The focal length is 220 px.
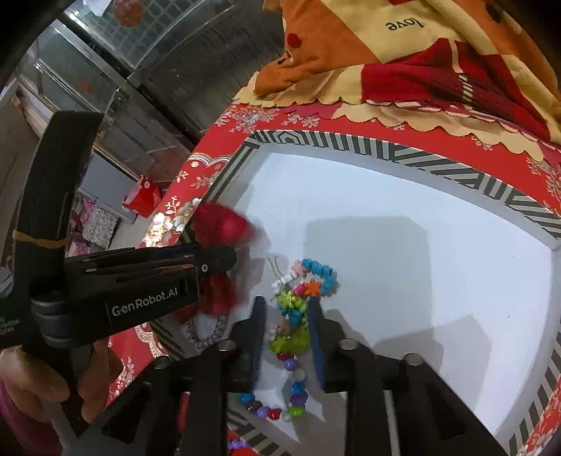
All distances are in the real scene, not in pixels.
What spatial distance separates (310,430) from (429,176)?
207mm

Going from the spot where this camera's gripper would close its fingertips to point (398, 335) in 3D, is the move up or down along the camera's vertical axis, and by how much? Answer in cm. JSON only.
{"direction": "down", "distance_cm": 1.9}

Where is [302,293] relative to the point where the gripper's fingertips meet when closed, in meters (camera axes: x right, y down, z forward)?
(0.012, -0.006, 0.016)

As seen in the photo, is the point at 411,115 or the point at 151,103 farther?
the point at 151,103

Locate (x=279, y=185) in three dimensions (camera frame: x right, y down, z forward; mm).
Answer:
(-3, -62, 208)

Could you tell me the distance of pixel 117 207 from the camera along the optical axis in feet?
6.69

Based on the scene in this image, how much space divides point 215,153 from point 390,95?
0.853ft

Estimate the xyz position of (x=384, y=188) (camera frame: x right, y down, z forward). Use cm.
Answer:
(8.3, -4.9, 15.8)

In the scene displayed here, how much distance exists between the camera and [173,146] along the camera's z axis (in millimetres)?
1008

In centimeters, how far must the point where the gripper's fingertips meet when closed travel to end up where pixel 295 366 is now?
4.5

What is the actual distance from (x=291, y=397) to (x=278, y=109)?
1.157 feet

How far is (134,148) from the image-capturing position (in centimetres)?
130.0

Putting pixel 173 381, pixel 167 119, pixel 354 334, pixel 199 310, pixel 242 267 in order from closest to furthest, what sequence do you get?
pixel 173 381 → pixel 354 334 → pixel 199 310 → pixel 242 267 → pixel 167 119

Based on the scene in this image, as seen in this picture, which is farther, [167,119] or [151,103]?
[167,119]

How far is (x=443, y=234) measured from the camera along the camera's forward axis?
0.12 meters

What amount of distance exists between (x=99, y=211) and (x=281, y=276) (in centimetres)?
324.8

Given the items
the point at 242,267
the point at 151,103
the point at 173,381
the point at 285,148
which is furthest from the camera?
the point at 151,103

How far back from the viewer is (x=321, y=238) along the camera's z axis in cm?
16.7

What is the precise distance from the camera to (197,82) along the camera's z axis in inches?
23.23

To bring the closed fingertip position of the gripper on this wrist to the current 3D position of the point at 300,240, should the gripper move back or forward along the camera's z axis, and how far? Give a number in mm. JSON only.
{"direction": "forward", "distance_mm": 45}

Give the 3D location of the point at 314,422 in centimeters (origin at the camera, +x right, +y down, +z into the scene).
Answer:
(2.2, 12.1, 11.4)

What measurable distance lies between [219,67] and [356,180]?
69.1 centimetres

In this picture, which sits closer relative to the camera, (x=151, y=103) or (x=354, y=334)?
(x=354, y=334)

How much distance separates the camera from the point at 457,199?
12.6 cm

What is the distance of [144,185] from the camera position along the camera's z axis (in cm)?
190.4

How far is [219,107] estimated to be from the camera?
0.71 metres

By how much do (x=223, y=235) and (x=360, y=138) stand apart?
0.445ft
